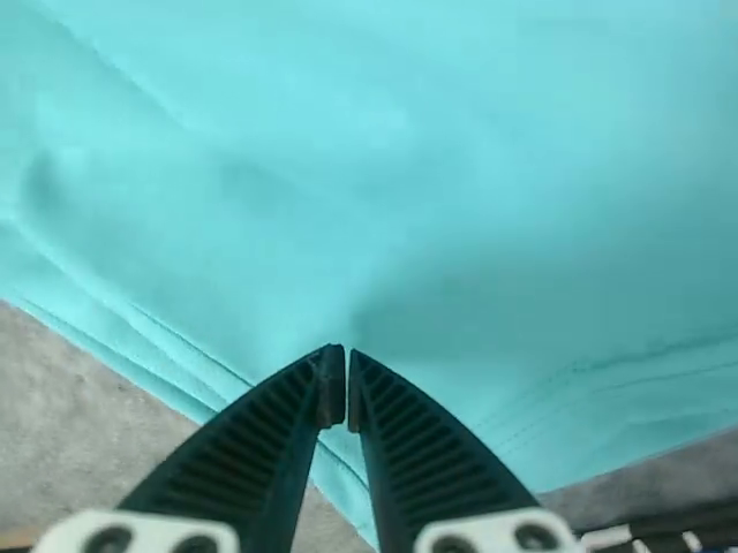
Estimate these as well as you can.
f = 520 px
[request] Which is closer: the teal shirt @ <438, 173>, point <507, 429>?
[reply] The teal shirt @ <438, 173>.
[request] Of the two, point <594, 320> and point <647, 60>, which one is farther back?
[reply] Point <594, 320> is deeper.
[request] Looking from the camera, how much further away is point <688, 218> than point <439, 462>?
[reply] Point <688, 218> is farther by 1.0 inches.
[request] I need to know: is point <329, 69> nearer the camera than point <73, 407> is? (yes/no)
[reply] yes
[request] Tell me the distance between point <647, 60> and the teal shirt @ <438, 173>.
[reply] Just about 1.8 inches.
